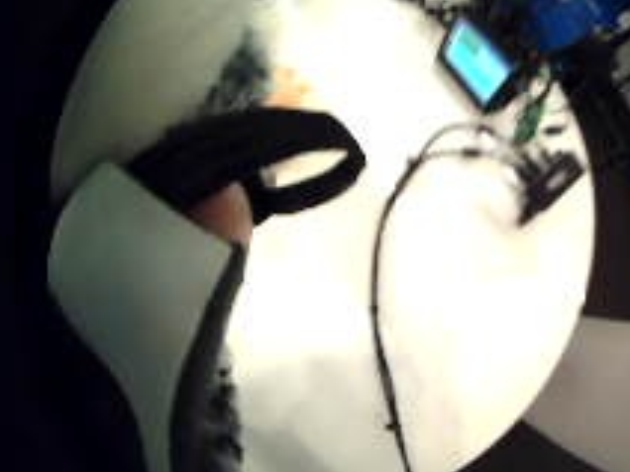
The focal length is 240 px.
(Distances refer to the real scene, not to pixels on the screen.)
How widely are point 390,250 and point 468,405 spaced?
0.674 feet

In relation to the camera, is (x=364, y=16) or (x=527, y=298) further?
(x=364, y=16)

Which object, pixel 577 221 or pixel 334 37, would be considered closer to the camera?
pixel 577 221

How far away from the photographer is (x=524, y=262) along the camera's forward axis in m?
0.21

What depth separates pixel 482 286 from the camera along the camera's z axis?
0.731 ft

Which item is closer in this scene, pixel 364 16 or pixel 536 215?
pixel 536 215

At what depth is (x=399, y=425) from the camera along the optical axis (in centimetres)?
20.8

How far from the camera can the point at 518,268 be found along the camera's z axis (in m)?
0.22

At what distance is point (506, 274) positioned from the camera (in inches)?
8.60

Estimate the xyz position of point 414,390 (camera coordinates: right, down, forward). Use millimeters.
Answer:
(87, 170, 216)

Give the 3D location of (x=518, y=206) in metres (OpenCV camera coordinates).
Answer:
(0.251, -0.035, 0.227)

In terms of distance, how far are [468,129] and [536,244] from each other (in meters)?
0.19

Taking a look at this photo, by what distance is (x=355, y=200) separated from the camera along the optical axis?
25.9cm

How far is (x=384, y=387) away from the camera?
0.22 m

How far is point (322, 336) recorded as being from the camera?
0.785ft

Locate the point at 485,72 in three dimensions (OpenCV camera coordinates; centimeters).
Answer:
(18.7, -20.7, 19.9)

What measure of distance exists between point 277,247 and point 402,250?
13.1 centimetres

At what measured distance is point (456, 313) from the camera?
0.734ft

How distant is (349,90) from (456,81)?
15.8 cm

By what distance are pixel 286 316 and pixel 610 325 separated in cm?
100.5

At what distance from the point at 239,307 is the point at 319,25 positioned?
1.391 ft
